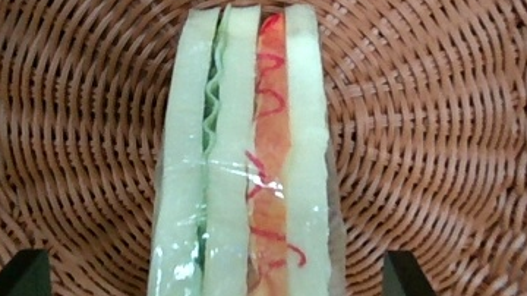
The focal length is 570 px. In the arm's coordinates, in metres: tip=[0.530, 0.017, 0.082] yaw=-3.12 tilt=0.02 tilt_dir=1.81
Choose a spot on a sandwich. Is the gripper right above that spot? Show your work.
Sandwich: at (246, 232)
Where the gripper would land: (221, 259)
Gap right in the picture ~ 0.007 m
Gap up in the picture ~ 0.009 m
Picture right, in the arm's axes = (cos(yaw), sin(yaw)) = (cos(-3.12), sin(-3.12)) = (-1.000, -0.022)
Picture up, in the arm's axes = (-sin(yaw), cos(yaw)) = (0.022, -1.000)
Move = gap right * picture right + gap up * picture up = 0.007 * (-1.000, -0.022) + 0.009 * (0.022, -1.000) = (-0.007, -0.009) m
Goal = tip + move = (0.530, 0.017) + (-0.007, -0.009) = (0.523, 0.008) m
Distance to move = sqrt((-0.007)**2 + (-0.009)**2) = 0.011 m
Lined up (within 0.02 m)? 0.011 < 0.02, so yes
